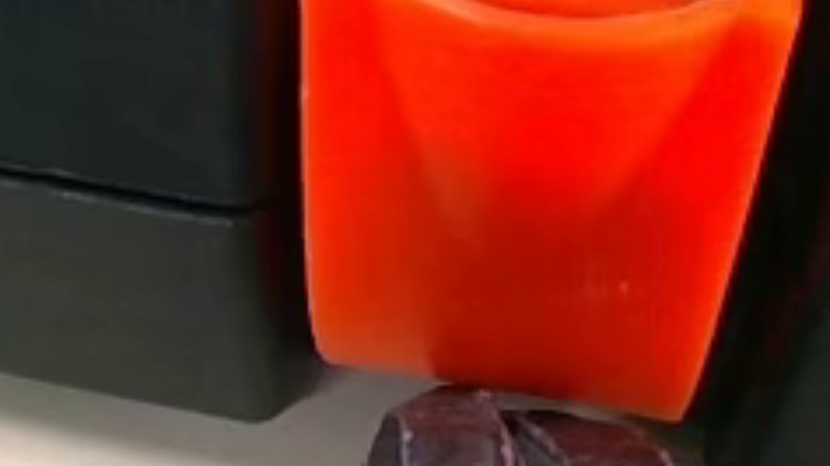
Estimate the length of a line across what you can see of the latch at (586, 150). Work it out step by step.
Physical span ≈ 2.8 cm
Opposite edges: (303, 112), (761, 174)
Span in pixels = sqrt((761 - 303)^2 + (174 - 112)^2) = 462 px
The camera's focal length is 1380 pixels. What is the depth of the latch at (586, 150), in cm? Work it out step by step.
Distance from the camera = focal length * physical span / span in pixels = 1380 * 2.8 / 462 = 8.4 cm
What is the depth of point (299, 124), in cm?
9.3
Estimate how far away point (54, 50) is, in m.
0.087
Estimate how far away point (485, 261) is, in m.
0.090
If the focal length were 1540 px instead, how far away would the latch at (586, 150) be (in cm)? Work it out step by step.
Distance from the camera = focal length * physical span / span in pixels = 1540 * 2.8 / 462 = 9.3 cm
